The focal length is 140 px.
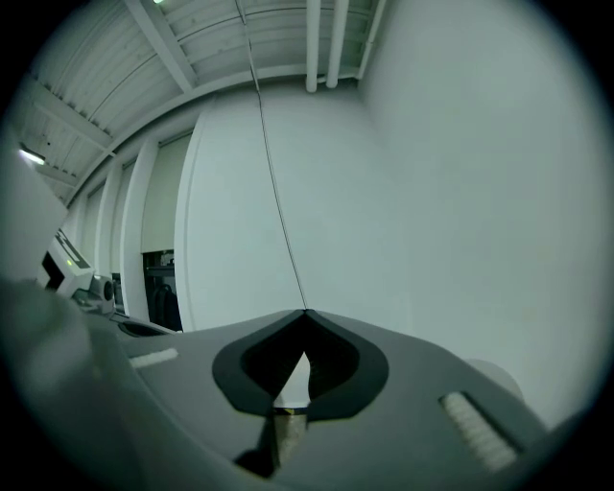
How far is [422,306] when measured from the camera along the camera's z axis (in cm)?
68.3

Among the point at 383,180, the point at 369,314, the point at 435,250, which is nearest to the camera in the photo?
the point at 435,250

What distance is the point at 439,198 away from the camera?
1.746 ft

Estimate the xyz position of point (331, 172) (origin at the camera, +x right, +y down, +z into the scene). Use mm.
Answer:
(151, -446, 864)

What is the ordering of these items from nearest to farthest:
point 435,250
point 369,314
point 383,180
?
point 435,250
point 369,314
point 383,180

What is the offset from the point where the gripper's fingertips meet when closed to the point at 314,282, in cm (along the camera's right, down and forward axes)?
(4.3, 17.3, 68.7)

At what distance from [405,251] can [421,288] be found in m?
0.242

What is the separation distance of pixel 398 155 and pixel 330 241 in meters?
0.716

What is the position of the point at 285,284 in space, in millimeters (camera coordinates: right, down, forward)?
(-126, 238, 794)

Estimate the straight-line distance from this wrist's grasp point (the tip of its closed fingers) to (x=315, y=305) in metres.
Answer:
0.739

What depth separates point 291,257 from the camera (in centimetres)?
81.0

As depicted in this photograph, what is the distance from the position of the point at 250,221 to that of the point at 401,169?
3.256ft

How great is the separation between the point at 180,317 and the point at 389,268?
142.5cm

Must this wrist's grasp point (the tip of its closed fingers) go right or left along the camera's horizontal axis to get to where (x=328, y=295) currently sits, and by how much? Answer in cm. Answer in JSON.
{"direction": "right", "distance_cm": 12.4}

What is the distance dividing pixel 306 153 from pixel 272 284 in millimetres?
854

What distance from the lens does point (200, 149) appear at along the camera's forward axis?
903mm

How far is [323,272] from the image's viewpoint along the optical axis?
799mm

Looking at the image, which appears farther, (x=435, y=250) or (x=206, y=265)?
(x=206, y=265)

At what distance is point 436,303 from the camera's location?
0.576 m

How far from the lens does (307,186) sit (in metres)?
0.854

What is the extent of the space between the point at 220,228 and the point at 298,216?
0.503m

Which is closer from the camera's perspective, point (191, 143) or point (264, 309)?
point (264, 309)

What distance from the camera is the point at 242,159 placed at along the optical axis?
88.2 cm

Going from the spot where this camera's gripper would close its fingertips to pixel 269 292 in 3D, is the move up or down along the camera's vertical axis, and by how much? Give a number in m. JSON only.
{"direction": "down", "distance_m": 0.233}

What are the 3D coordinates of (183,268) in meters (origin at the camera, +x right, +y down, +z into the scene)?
(-0.838, 0.176, 0.800)

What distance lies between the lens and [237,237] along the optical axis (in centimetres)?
82.5

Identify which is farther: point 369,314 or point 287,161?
point 287,161
